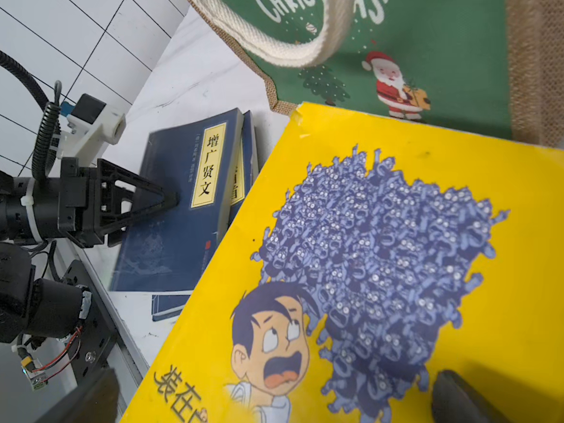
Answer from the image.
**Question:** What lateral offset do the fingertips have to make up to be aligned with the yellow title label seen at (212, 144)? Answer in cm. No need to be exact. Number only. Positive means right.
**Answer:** -7

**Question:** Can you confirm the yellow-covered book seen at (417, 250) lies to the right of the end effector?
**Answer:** Yep.

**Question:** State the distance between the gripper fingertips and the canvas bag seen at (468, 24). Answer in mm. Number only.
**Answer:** 156

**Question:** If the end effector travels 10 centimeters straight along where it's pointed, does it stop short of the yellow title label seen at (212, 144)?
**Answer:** Yep.

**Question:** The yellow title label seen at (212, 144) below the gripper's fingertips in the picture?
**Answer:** Nope.

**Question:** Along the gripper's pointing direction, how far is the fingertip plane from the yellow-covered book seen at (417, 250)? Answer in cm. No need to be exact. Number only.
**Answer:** 4

